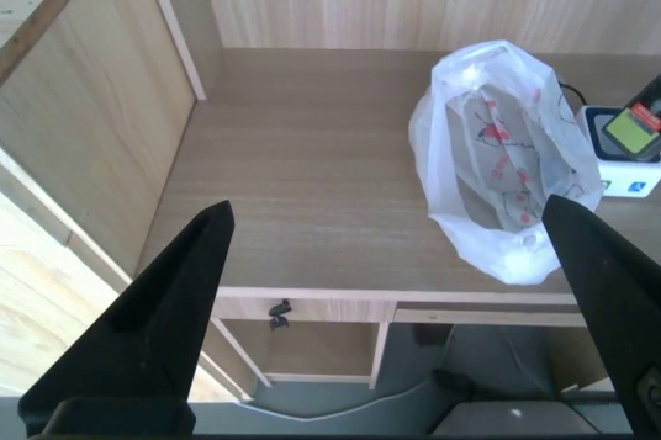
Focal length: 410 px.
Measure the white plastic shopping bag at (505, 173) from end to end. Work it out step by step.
Physical size: about 29.3 cm
Opposite edges: (447, 56), (554, 270)
Size in pixels = sqrt((554 - 447)^2 + (270 - 56)^2) = 239 px
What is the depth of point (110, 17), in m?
0.406
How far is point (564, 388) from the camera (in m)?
1.005
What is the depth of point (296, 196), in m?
0.531
